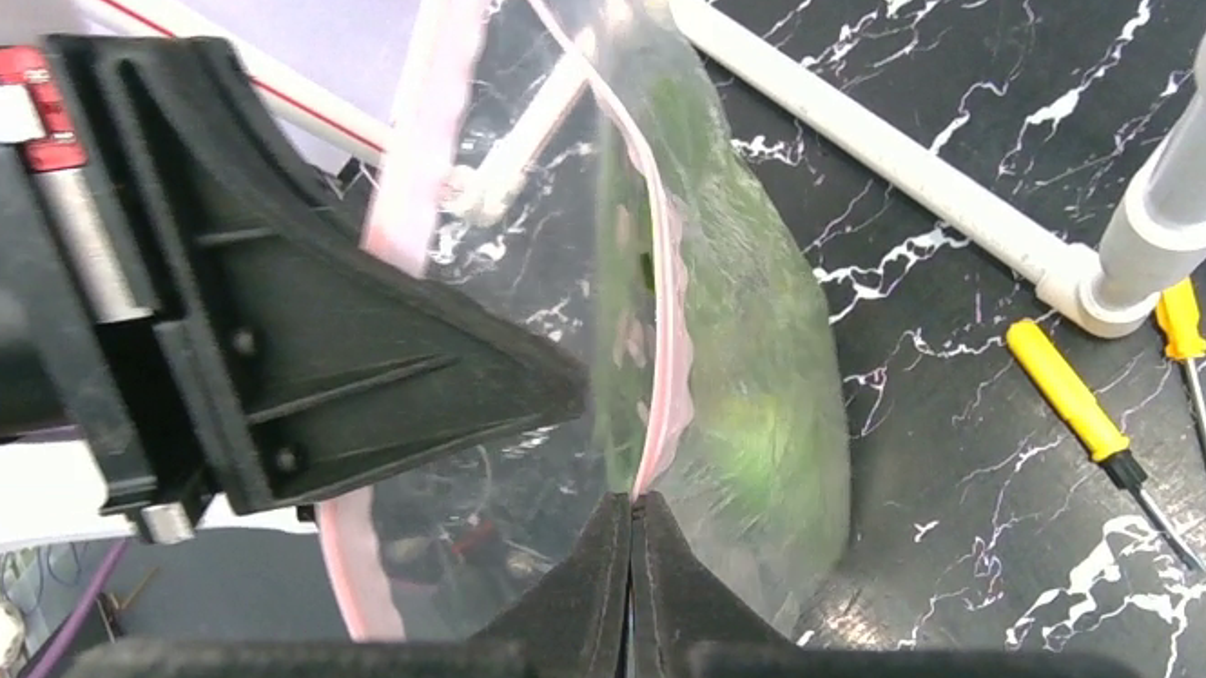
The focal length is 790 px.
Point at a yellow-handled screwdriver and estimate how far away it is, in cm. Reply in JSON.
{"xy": [1038, 356], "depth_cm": 40.8}
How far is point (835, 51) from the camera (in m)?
0.489
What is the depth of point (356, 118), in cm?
45.5
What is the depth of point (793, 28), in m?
0.503
